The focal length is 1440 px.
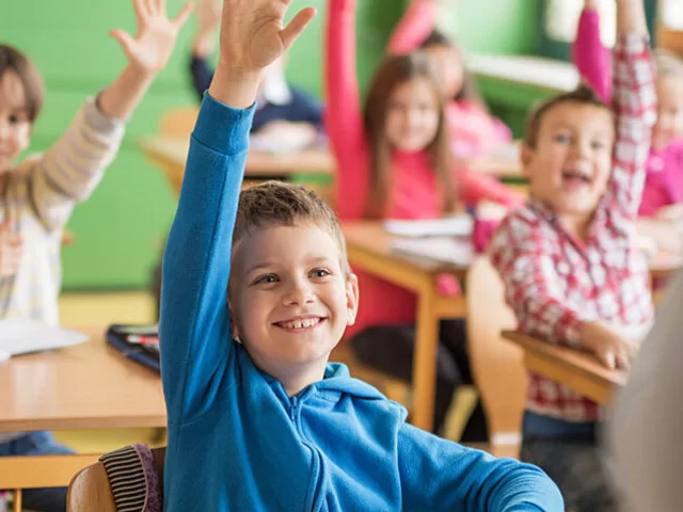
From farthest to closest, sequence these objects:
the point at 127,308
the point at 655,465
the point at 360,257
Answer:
1. the point at 127,308
2. the point at 360,257
3. the point at 655,465

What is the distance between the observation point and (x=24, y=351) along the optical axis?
2.32m

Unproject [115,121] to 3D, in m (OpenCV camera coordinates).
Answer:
(-0.43, -0.26, 2.71)

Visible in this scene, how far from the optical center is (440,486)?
1.62 metres

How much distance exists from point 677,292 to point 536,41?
20.4ft

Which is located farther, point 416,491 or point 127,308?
point 127,308

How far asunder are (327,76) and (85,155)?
1.57 m

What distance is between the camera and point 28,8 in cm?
600

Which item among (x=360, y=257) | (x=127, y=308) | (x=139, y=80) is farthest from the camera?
(x=127, y=308)

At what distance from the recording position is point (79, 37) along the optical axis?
608 centimetres

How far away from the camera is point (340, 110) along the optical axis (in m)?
4.09

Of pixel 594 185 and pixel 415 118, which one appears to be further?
pixel 415 118

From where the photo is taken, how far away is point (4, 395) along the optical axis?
2060 mm

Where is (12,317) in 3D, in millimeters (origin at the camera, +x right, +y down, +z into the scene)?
(-612, 114, 2653)

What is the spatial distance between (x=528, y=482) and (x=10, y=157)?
57.3 inches

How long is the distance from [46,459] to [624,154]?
140cm

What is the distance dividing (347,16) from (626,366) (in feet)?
5.90

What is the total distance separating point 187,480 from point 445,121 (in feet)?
8.97

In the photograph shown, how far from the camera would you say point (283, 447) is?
1.54m

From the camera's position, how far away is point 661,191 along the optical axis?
4.48 m

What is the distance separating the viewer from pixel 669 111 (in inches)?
172

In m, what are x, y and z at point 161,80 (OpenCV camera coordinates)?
(-0.78, -0.76, 6.24)

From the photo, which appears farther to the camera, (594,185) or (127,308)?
(127,308)
